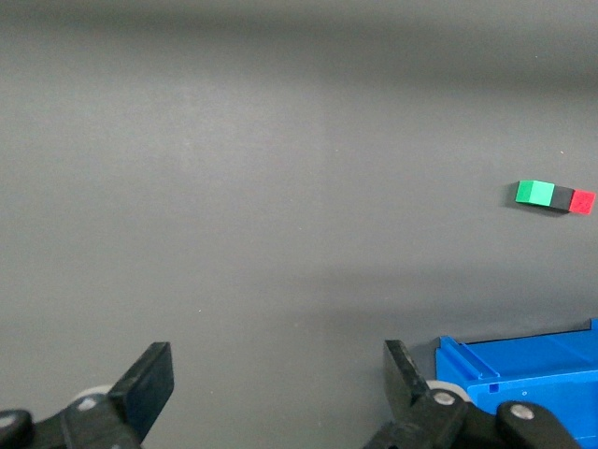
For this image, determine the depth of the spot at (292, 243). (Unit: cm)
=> 58.6
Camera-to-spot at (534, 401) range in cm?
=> 63.6
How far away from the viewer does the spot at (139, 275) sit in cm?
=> 57.8
